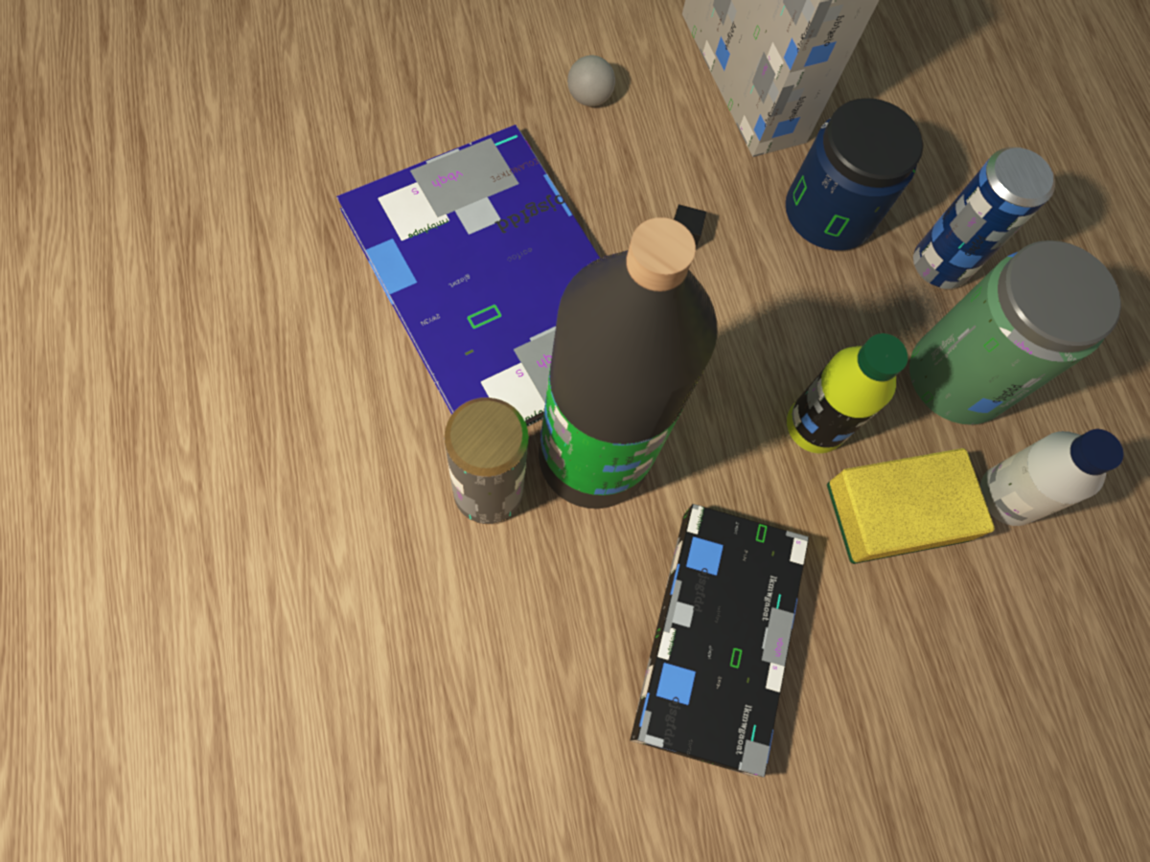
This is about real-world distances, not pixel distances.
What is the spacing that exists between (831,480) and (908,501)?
0.059 m

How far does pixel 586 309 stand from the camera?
1.507 ft

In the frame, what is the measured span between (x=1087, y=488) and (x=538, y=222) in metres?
0.464

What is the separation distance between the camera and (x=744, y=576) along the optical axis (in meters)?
0.645

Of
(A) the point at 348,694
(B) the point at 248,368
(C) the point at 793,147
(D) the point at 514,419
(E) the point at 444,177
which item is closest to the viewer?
(D) the point at 514,419

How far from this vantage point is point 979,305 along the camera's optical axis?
25.12 inches

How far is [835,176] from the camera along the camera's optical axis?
0.705 metres

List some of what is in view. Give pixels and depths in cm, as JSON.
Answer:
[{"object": "ball", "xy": [591, 80], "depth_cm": 78.1}]

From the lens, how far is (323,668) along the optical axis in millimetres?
634

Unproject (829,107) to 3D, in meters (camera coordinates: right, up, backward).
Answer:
(0.239, 0.304, -0.840)

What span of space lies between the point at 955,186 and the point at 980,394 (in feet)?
0.803

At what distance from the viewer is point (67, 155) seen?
756mm

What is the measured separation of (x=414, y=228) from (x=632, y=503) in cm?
28.9

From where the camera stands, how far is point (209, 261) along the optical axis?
73.4cm

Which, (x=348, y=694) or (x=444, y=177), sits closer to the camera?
(x=348, y=694)

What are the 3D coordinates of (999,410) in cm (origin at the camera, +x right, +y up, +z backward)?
(33.5, 1.6, -70.6)

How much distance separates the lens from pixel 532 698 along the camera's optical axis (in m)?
0.639

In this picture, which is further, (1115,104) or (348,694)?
(1115,104)
